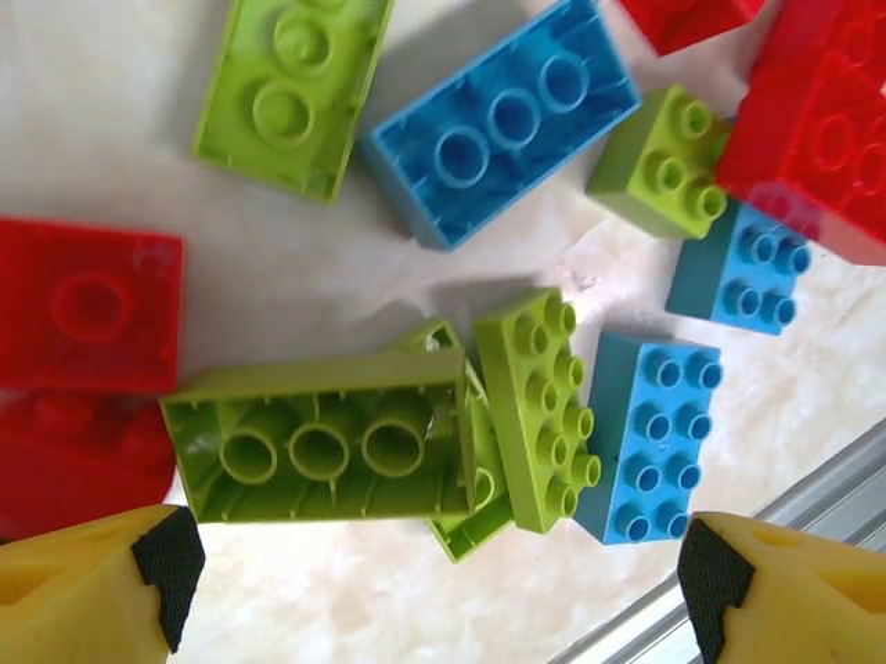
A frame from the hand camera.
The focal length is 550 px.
After the wrist spins the camera half a turn around its viewing axis, where would the blue brick at (496, 127) be relative to the lime green brick at (296, 62): left or right?
left
To remove the lime green brick at (296, 62) from the shot by discarding one half, left or right, which half goes?
left
